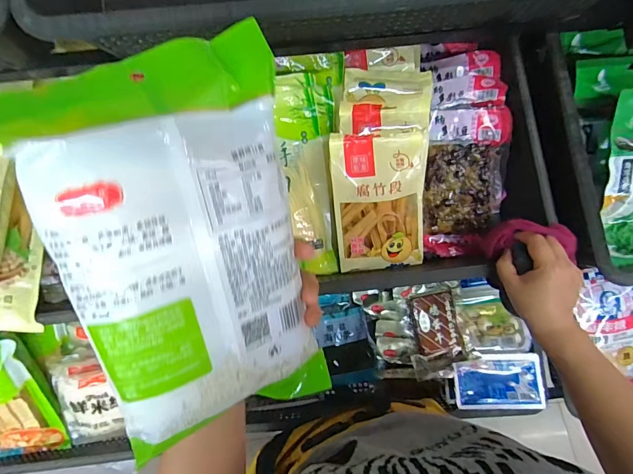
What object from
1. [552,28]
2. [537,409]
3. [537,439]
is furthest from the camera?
[537,439]

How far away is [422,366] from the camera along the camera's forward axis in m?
0.659

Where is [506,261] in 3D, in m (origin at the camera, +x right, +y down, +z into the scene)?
(0.235, 0.031, 0.473)

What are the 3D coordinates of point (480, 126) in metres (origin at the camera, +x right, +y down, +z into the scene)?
(0.231, -0.156, 0.539)

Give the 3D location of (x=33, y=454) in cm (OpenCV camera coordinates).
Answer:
(-50.2, 38.6, 67.7)

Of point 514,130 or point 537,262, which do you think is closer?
point 537,262

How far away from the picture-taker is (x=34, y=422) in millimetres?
647

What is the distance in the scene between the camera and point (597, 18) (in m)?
0.453

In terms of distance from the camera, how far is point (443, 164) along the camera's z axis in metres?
0.555

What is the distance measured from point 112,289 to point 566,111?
58.3cm

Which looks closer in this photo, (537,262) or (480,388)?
(537,262)

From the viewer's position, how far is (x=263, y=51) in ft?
0.743

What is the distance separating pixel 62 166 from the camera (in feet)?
0.559

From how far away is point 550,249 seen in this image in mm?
446

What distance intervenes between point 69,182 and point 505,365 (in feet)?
2.334

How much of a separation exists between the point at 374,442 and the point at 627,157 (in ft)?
1.549

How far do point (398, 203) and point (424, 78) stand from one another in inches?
6.76

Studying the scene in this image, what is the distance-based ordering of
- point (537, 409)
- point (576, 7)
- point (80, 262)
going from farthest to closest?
1. point (537, 409)
2. point (576, 7)
3. point (80, 262)

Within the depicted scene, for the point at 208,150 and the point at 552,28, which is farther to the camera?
the point at 552,28

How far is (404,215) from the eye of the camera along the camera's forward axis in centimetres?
52.3

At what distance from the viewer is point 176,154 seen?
0.192 metres

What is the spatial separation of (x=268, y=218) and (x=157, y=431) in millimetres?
150

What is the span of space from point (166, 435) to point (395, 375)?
0.507 m
